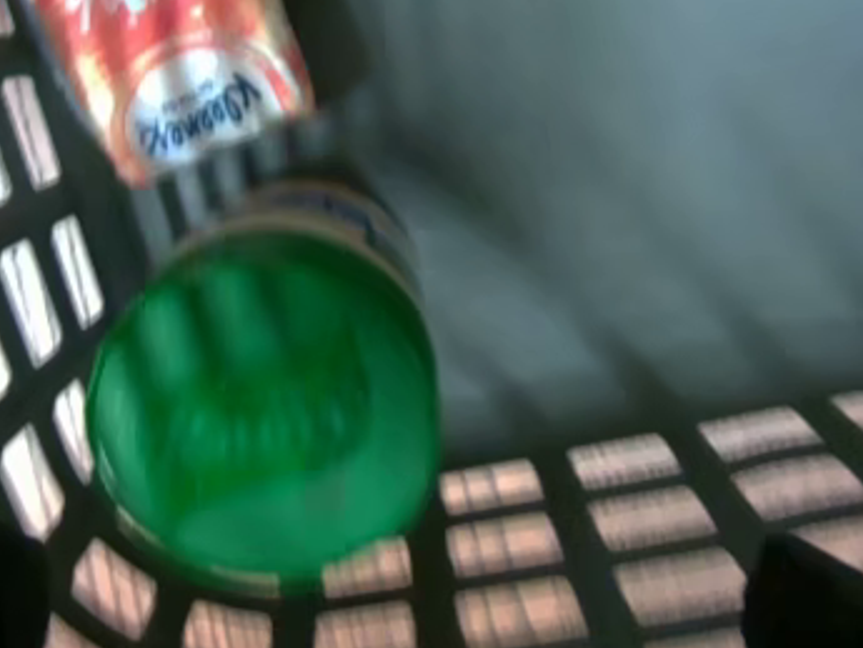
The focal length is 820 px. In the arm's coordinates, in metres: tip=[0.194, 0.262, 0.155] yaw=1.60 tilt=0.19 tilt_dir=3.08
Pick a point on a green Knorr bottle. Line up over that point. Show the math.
Green Knorr bottle: at (266, 406)
Spot straight below the gripper: (379, 392)
Gap right in the image ≈ -0.020 m
Gap up in the image ≈ -0.002 m
Image right, in the arm's axes = (cos(yaw), sin(yaw)) = (cos(1.60), sin(1.60)) = (-0.029, 1.000)
Image up, in the arm's axes = (-sin(yaw), cos(yaw)) = (-1.000, -0.029)
Move = gap right × image right + gap up × image up = -0.020 × (-0.029, 1.000) + (-0.002) × (-1.000, -0.029) = (0.003, -0.020) m
Goal = tip + move = (0.194, 0.262) + (0.003, -0.020) = (0.197, 0.242) m
Distance to move = √(0.003² + (-0.020)²) = 0.02022 m
Already lined up (within 0.02 m)? 0.02022 ≥ 0.02, so no
